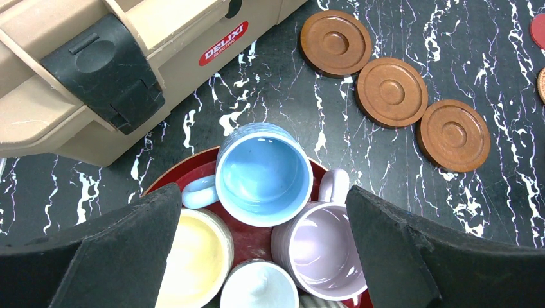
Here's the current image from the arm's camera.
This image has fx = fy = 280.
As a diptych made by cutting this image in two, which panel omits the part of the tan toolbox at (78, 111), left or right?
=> right
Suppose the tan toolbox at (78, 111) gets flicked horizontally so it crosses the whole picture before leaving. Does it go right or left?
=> right
